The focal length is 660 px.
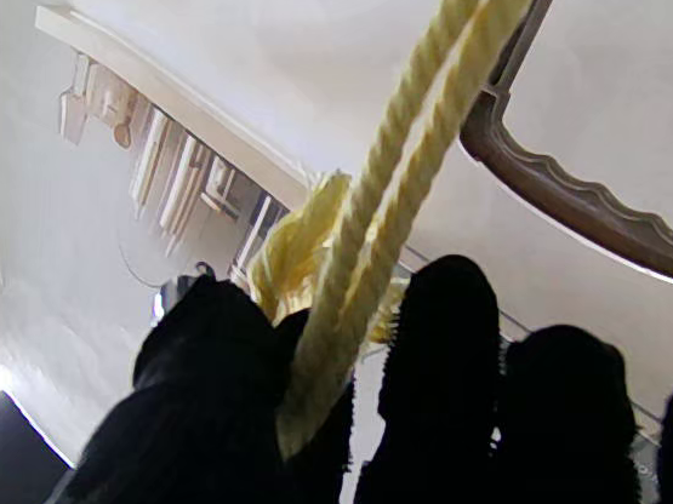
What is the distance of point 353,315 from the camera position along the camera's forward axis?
0.12m

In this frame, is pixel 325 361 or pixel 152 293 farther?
pixel 152 293

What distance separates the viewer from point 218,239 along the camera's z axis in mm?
675

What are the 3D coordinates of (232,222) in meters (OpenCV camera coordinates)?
(-0.100, -0.027, 0.663)

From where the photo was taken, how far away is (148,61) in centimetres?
70.2

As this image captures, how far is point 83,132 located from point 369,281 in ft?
2.35

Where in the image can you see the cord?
[411,132]

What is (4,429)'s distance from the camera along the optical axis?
91.30 inches

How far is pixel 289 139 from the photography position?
0.62m

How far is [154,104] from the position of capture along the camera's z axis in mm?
701

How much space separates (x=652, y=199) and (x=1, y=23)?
735 millimetres

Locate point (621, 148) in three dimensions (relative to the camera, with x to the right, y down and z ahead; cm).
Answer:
(18.8, -6.8, 42.9)

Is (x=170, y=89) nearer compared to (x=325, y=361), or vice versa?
(x=325, y=361)

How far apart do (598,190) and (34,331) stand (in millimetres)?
802

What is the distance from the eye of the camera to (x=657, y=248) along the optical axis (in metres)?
0.20

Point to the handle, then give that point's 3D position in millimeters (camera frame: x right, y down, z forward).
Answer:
(604, 225), at (88, -8, 212)

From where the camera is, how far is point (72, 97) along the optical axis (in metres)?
0.76

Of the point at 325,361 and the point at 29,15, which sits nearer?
the point at 325,361

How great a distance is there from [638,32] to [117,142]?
53.0 cm
